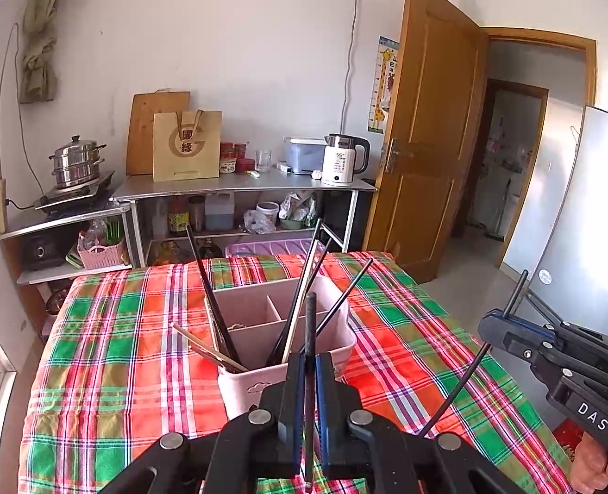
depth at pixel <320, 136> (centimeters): 162.7
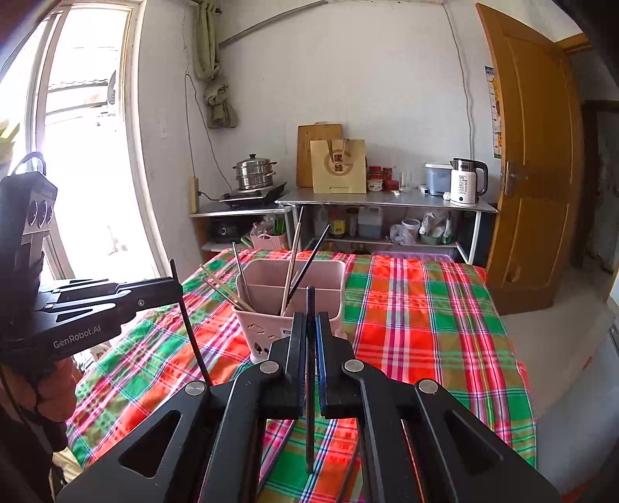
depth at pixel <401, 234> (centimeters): 144.5
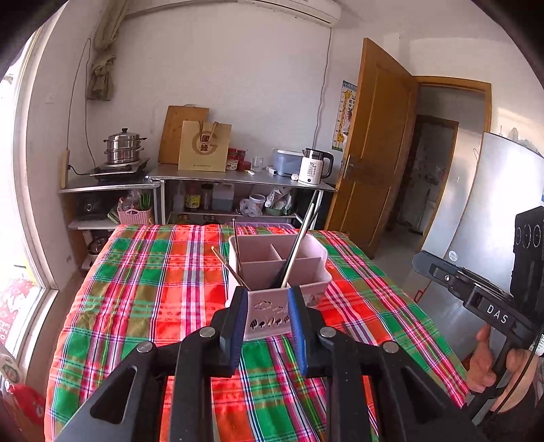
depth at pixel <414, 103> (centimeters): 126.7
